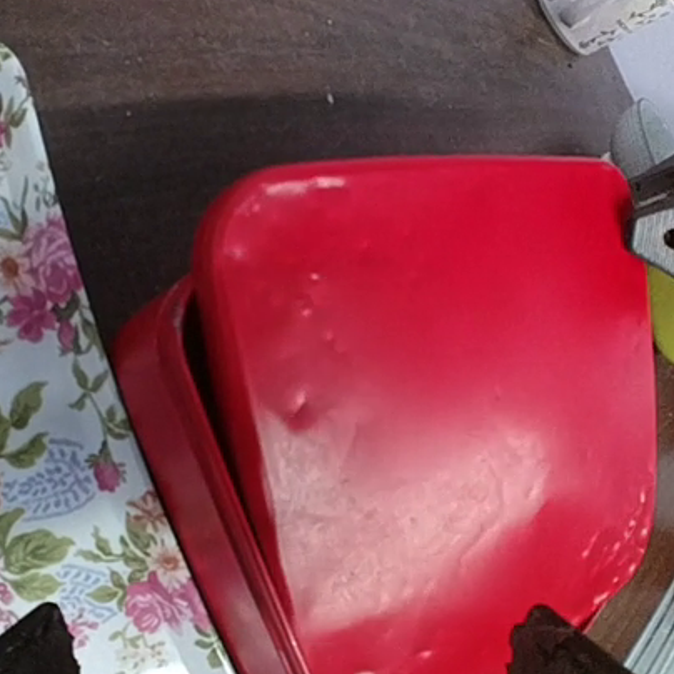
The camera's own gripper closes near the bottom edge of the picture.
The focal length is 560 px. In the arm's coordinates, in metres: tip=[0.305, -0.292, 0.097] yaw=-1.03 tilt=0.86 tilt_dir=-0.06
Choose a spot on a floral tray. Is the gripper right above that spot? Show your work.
Floral tray: at (9, 501)
Where the gripper would land: (152, 578)
Gap right in the picture ≈ -0.043 m
Gap up in the picture ≈ 0.021 m
Picture right, in the arm's axes = (cos(yaw), sin(yaw)) = (cos(-1.03), sin(-1.03)) = (0.515, -0.857)
Picture up, in the arm's axes = (-sin(yaw), cos(yaw)) = (0.857, 0.515)
Move = gap right × picture right + gap up × picture up = -0.043 × (0.515, -0.857) + 0.021 × (0.857, 0.515) = (-0.004, 0.048) m
Target = tip + move = (0.305, -0.292) + (-0.004, 0.048) = (0.301, -0.244) m
Length of the move = √((-0.004)² + 0.048²) = 0.048 m
Lined up (within 0.02 m)? 0.048 ≥ 0.02, so no
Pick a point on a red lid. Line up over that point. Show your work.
Red lid: at (427, 327)
Where the gripper would land: (152, 578)
Gap right in the picture ≈ 0.044 m
Gap up in the picture ≈ 0.068 m
Picture right, in the arm's axes = (cos(yaw), sin(yaw)) = (cos(-1.03), sin(-1.03)) = (0.515, -0.857)
Picture up, in the arm's axes = (-sin(yaw), cos(yaw)) = (0.857, 0.515)
Move = gap right × picture right + gap up × picture up = 0.044 × (0.515, -0.857) + 0.068 × (0.857, 0.515) = (0.081, -0.003) m
Target = tip + move = (0.305, -0.292) + (0.081, -0.003) = (0.386, -0.295) m
Length of the move = √(0.081² + (-0.003)²) = 0.081 m
Lined up already (within 0.02 m)? 0.081 ≥ 0.02, so no
